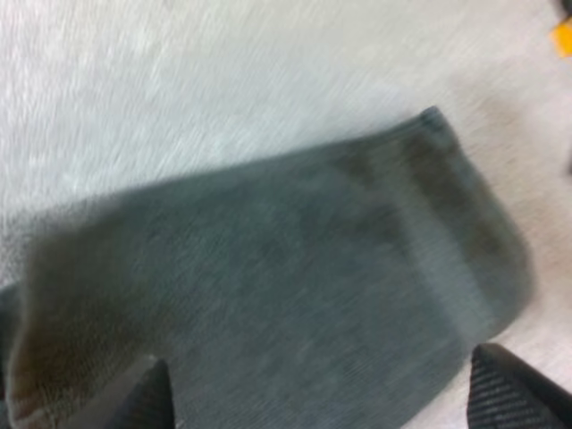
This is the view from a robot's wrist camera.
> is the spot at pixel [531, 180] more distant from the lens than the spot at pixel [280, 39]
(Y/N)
Y
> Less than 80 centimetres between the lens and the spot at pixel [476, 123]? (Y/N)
Y
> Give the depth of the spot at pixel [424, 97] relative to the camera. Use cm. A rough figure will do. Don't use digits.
thirty-five centimetres
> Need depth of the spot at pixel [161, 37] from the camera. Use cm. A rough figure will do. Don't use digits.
twenty-six centimetres
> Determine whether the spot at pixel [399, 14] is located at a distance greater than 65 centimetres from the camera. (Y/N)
N
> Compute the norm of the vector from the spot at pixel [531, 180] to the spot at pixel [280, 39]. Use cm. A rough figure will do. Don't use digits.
twenty-one centimetres
